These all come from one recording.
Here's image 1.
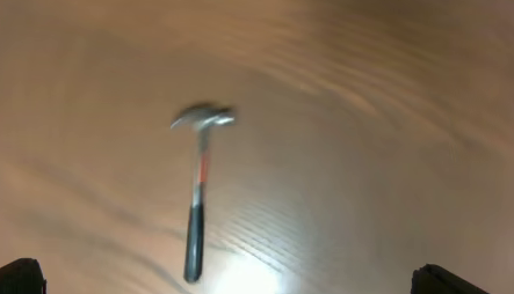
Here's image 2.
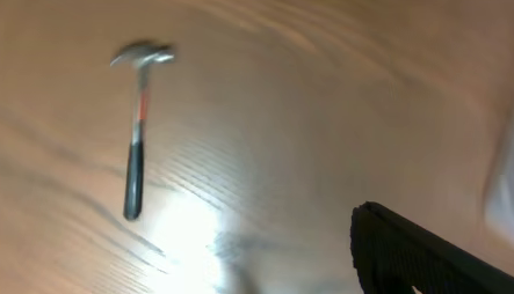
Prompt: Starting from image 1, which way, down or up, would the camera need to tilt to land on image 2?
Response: down

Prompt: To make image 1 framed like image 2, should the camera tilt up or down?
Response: down

